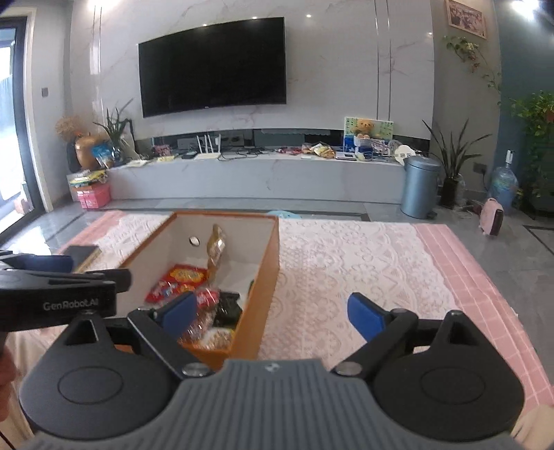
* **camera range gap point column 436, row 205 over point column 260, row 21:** 40cm.
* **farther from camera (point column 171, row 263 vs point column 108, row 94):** Point column 108, row 94.
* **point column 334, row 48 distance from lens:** 151cm.
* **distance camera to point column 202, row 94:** 171cm.
